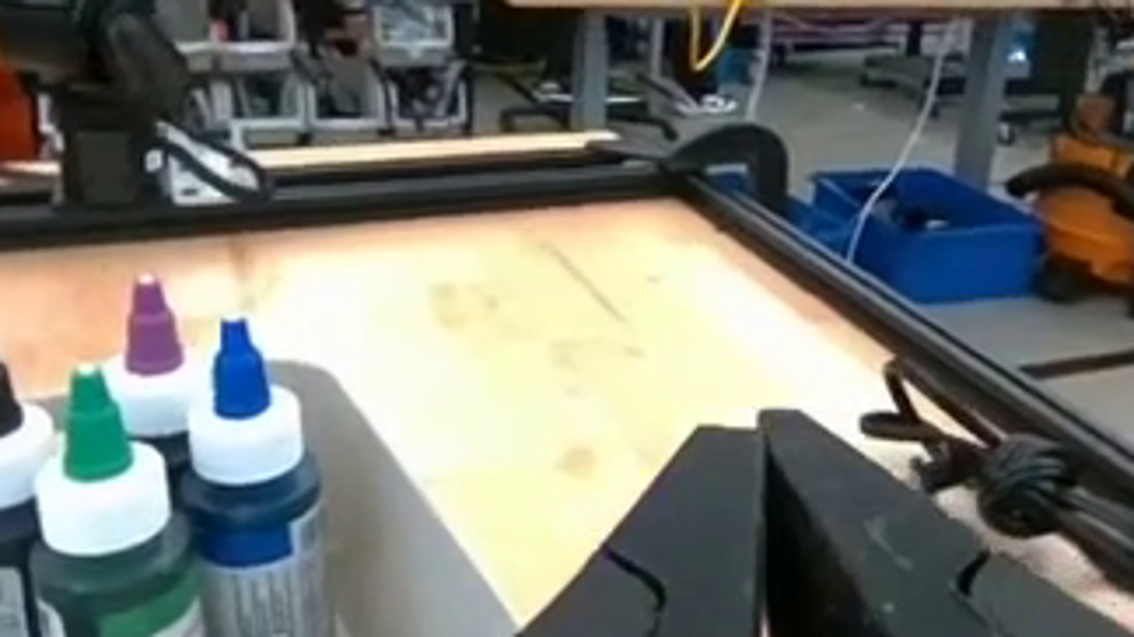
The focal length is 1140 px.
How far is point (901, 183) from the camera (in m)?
2.962
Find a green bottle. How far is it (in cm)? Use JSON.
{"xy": [117, 572], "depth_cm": 25.4}
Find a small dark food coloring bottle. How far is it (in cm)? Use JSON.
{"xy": [155, 376], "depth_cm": 29.8}
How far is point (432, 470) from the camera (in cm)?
44.9
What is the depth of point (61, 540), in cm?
25.1
